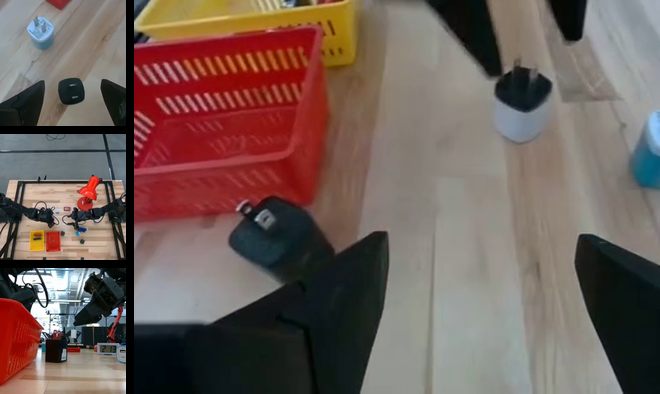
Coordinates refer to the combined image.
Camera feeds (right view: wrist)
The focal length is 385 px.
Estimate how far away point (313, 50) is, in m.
0.233
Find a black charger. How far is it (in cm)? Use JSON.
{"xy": [276, 235], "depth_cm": 17.5}
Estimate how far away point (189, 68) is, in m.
0.258
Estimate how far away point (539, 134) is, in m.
0.252
